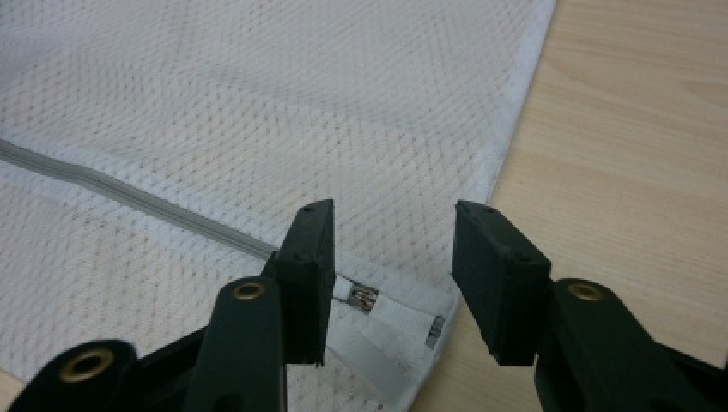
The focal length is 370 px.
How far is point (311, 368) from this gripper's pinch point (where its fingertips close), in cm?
7.0

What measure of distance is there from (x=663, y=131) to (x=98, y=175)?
286 mm

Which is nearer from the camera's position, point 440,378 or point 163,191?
point 440,378

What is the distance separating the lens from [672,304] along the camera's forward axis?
0.15m

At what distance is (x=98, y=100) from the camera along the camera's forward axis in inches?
8.59

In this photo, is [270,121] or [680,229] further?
[270,121]

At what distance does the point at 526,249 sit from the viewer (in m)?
0.07

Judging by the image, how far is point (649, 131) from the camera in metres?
0.18

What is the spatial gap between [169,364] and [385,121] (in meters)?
0.15

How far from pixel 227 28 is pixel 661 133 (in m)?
0.25

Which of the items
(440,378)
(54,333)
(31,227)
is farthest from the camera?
(31,227)

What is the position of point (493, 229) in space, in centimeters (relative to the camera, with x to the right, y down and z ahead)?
(2.9, 0.5, 8.3)

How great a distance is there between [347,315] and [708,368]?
11.1 centimetres

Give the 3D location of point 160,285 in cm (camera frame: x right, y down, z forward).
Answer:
(-9.0, 3.6, 16.5)

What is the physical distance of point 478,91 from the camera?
19.9 centimetres

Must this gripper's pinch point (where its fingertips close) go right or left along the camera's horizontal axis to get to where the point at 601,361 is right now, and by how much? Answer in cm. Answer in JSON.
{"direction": "right", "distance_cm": 2.5}

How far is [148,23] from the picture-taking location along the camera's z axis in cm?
24.5

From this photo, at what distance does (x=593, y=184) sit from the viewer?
17.2 cm

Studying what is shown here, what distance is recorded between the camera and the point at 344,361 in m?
0.14

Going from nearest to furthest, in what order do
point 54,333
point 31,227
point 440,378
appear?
point 440,378 < point 54,333 < point 31,227

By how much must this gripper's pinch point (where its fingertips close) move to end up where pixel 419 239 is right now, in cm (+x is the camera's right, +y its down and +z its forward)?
(1.6, 0.8, 5.1)

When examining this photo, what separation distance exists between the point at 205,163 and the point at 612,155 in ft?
0.66

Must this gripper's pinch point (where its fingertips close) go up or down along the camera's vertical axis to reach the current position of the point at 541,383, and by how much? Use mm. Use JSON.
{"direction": "down", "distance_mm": 28}

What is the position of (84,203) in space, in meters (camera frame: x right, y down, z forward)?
(-0.140, -0.001, 0.187)

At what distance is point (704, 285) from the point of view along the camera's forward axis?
0.486 feet

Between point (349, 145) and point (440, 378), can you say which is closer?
point (440, 378)
